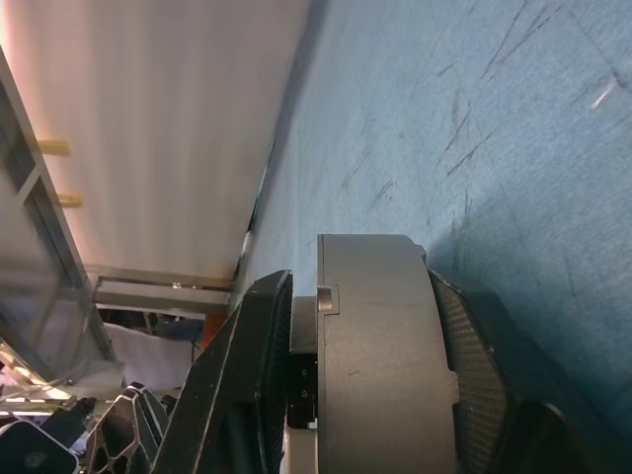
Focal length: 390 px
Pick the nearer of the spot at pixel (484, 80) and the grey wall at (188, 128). Pretty sure it's the spot at pixel (484, 80).
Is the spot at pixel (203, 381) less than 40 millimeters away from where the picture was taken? no
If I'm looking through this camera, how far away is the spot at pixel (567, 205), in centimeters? The depth is 9.4 centimeters.
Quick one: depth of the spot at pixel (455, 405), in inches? It's roughly 2.7 inches from the lens.
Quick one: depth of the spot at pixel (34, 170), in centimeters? It's about 70.0 centimeters away.
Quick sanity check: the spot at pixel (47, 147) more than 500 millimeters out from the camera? yes
